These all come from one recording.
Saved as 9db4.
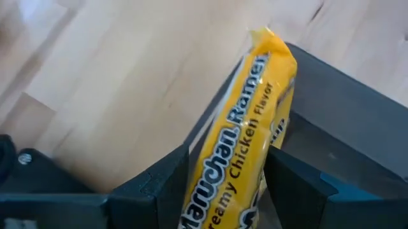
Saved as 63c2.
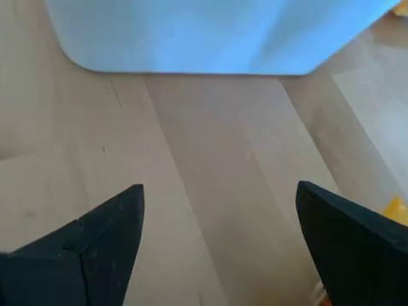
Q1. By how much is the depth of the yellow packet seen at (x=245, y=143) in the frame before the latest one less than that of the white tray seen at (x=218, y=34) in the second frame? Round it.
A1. 5cm

